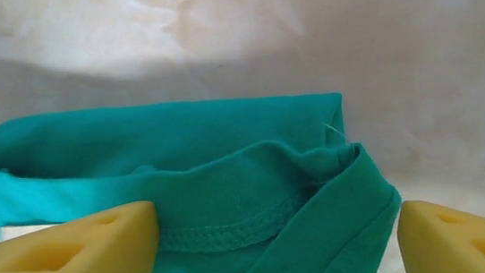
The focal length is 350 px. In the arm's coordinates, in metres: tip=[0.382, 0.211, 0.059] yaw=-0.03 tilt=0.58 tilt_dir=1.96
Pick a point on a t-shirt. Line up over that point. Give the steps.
T-shirt: at (273, 207)
Spot straight below the gripper: (279, 219)
Gap right in the picture: about -0.001 m
Gap up in the picture: about 0.003 m
Picture right, in the arm's axes = (cos(yaw), sin(yaw)) = (cos(-0.03), sin(-0.03)) = (1.000, -0.030)
Picture up, in the arm's axes = (-sin(yaw), cos(yaw)) = (0.030, 1.000)
Move = gap right * picture right + gap up * picture up = -0.001 * (1.000, -0.030) + 0.003 * (0.030, 1.000) = (-0.001, 0.003) m
Target = tip + move = (0.382, 0.211) + (-0.001, 0.003) = (0.381, 0.214) m
Length of the move = sqrt((-0.001)^2 + 0.003^2) = 0.003 m
Already lined up (within 0.02 m)? 0.003 < 0.02, so yes
